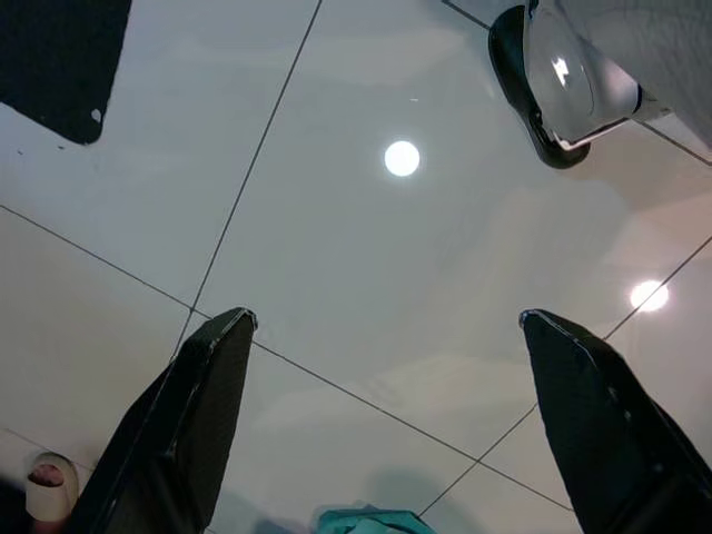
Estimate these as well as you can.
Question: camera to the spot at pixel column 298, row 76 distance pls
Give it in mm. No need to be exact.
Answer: 592

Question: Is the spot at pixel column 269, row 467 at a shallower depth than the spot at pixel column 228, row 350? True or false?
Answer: false

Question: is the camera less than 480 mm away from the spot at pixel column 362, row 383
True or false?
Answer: false

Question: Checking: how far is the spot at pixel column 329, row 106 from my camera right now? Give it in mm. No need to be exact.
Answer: 599

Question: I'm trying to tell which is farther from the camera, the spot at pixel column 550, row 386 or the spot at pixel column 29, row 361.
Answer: spot at pixel column 29, row 361

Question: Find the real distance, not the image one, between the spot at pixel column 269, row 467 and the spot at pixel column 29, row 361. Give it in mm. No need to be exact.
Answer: 536

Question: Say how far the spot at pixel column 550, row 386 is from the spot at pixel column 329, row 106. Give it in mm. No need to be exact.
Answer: 560

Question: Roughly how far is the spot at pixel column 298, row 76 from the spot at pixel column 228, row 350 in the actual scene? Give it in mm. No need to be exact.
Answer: 569

